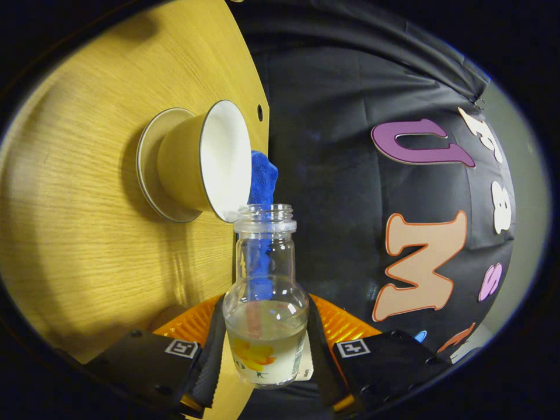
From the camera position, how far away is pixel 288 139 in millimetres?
680

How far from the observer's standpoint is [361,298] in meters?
0.521

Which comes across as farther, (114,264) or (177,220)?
(177,220)

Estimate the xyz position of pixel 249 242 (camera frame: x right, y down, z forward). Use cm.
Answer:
(-1.8, 2.3, 10.9)

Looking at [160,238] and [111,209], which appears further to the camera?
[160,238]

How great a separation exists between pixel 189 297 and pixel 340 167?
59.9cm

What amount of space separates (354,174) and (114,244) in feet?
2.072

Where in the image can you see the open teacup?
[207, 163]

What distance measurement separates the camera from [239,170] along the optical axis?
7.08 inches

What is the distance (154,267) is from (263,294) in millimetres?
108

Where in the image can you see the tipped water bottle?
(266,303)

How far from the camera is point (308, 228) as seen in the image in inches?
23.87

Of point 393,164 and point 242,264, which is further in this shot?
point 393,164

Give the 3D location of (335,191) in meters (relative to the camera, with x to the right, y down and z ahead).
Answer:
(0.184, -0.070, 0.595)

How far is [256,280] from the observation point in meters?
0.106

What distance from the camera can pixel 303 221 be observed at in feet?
2.014

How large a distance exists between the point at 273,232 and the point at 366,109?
0.808 m

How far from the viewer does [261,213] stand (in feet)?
0.359

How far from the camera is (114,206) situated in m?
0.093
